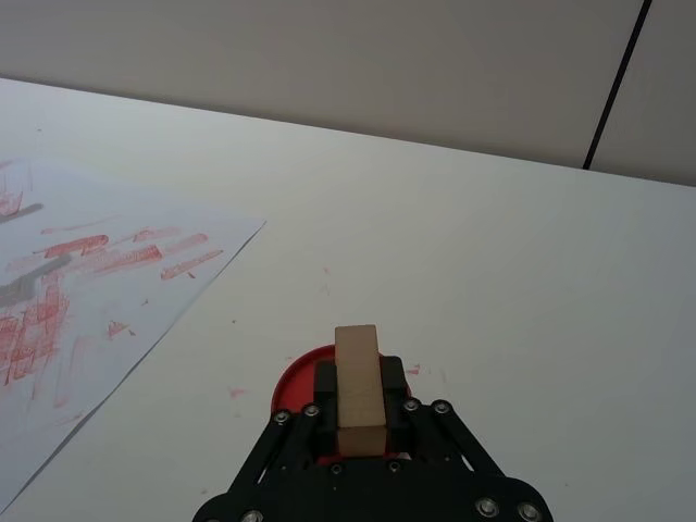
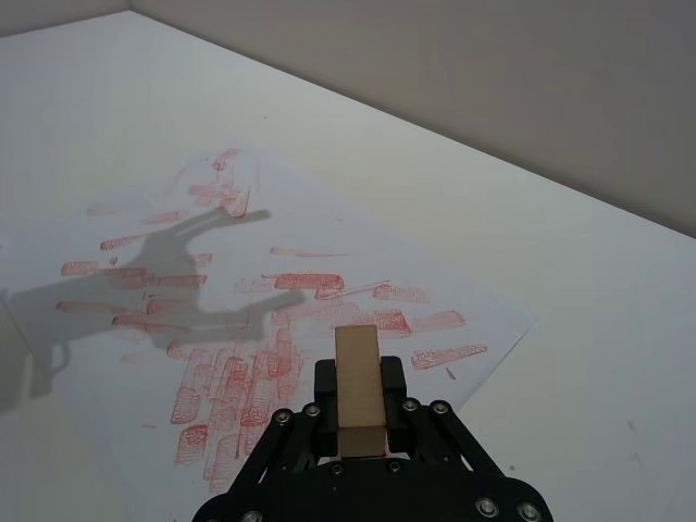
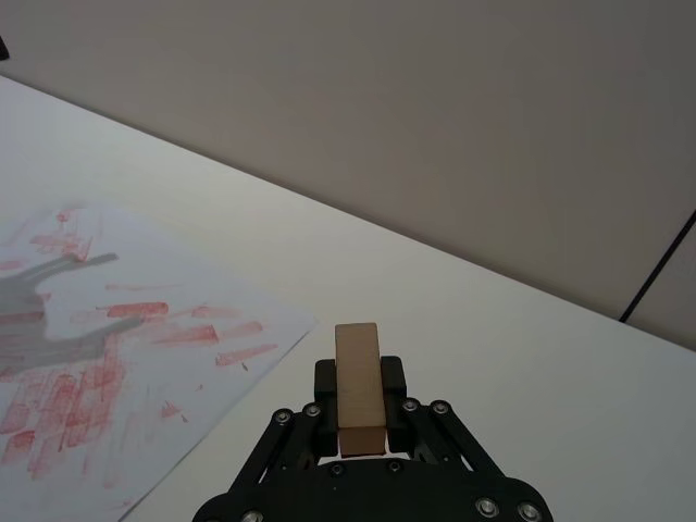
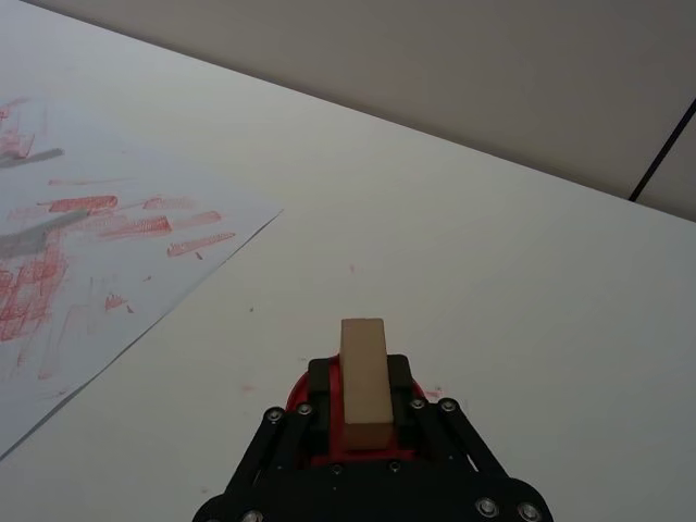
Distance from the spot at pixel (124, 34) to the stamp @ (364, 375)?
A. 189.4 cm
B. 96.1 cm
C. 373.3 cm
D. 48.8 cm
D

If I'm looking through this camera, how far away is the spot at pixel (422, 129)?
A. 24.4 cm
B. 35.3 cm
B

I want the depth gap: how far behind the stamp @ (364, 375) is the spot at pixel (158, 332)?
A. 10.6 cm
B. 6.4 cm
B

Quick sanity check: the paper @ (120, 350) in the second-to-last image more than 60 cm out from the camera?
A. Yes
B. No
B

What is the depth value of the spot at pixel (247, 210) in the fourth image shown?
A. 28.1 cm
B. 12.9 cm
A

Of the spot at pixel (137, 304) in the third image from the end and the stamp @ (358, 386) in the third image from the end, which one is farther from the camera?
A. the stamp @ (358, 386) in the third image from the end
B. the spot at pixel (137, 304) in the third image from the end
B

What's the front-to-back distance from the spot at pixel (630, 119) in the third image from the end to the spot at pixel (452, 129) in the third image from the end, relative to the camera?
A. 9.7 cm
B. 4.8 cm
A

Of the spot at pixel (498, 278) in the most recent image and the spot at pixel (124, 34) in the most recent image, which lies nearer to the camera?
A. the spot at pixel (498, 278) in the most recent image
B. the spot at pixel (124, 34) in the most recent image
A

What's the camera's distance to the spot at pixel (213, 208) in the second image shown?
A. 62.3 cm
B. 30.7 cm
B

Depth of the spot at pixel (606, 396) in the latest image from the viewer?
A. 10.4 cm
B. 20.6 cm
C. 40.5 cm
B

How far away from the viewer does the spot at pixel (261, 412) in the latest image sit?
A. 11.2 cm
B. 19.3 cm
B

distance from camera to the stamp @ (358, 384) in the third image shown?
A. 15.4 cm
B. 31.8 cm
A

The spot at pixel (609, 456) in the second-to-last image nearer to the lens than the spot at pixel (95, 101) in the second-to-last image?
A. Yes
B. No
A

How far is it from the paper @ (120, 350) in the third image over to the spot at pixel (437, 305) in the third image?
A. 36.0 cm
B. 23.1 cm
B

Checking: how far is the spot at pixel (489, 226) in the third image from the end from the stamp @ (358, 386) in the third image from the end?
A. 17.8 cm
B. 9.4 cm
A

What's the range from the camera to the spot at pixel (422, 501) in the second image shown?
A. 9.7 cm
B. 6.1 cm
A

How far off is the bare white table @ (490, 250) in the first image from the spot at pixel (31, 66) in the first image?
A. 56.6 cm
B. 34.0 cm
A

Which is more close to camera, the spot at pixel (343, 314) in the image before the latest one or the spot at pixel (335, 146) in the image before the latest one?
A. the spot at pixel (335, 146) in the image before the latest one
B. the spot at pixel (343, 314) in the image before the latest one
B

